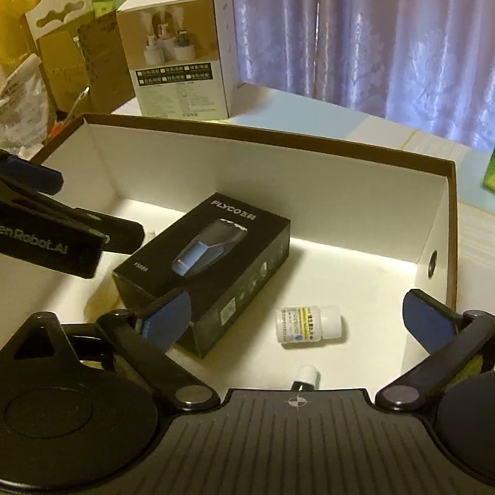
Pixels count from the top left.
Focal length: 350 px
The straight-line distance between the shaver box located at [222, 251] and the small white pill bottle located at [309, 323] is 8.1 cm.
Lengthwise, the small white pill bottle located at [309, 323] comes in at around 4.8 cm.
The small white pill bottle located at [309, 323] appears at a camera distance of 24.4 cm.
